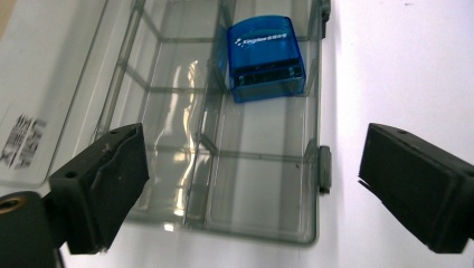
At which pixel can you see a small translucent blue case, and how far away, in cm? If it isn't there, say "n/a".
(266,55), 16.5 centimeters

